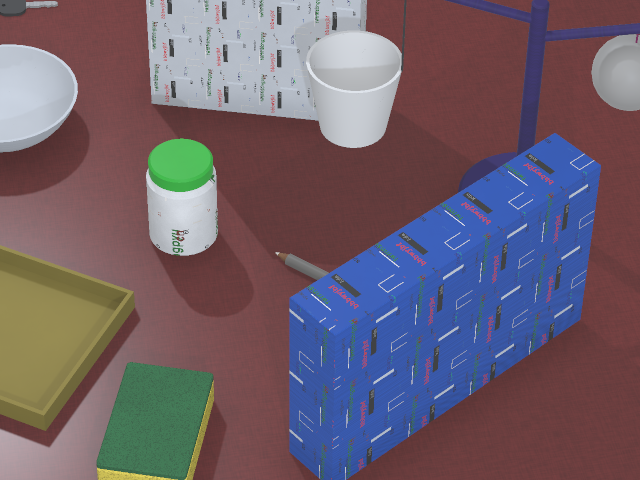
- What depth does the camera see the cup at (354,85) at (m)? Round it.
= 2.0
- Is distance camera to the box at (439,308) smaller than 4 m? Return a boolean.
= true
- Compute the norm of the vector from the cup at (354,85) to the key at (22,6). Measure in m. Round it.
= 0.4
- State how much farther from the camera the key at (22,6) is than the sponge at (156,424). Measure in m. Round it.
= 0.4
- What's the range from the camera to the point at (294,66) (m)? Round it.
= 2.1
